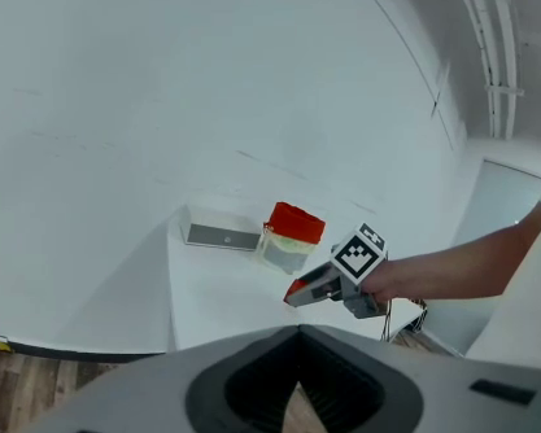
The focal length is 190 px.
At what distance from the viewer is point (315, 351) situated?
81 mm

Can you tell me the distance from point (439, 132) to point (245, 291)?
199.9 cm

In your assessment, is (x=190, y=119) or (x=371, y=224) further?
(x=371, y=224)

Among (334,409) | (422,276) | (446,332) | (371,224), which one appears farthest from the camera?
(446,332)

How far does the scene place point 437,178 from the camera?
1.513m

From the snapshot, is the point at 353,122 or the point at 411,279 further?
the point at 353,122

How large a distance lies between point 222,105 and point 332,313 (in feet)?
2.343

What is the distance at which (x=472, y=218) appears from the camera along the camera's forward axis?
1.630m

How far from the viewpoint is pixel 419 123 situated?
1.122m

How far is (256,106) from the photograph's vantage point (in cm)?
65.6

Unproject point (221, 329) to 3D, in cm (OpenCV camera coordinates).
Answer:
(-8.8, 19.1, 30.1)

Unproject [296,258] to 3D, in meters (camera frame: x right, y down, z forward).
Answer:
(0.078, 0.129, 0.581)

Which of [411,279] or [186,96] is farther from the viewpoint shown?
[186,96]

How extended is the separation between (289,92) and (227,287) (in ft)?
2.322

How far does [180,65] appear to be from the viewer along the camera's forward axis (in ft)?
1.667

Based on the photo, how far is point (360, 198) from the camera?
1.048 m

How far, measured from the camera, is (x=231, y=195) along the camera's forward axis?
0.721 metres

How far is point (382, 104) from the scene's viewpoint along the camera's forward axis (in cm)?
90.9

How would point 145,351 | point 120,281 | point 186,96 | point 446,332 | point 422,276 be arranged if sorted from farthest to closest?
1. point 446,332
2. point 145,351
3. point 120,281
4. point 186,96
5. point 422,276

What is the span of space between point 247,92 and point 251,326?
696mm

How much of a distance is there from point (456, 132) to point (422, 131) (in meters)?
0.963

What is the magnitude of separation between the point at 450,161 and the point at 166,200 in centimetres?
254.8

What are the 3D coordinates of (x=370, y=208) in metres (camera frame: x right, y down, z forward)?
(0.622, -0.060, 1.125)
